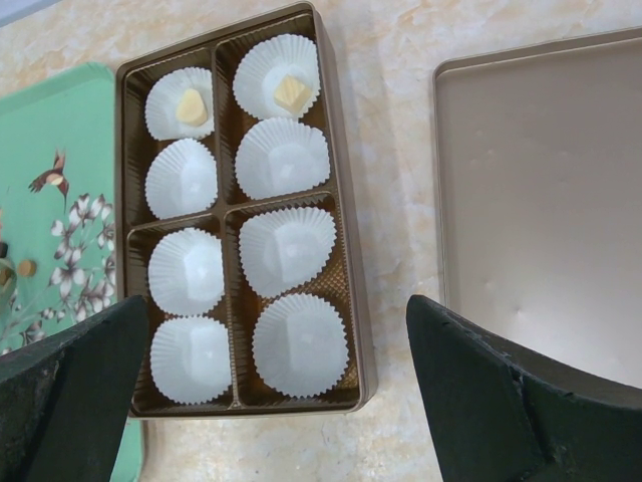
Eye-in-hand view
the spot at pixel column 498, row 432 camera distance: 89 mm
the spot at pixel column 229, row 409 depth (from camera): 320 mm
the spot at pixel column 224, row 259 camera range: 344 mm
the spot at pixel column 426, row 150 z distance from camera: 365 mm
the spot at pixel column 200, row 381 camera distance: 358 mm
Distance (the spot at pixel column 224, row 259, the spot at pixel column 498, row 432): 279 mm
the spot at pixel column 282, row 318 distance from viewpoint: 356 mm
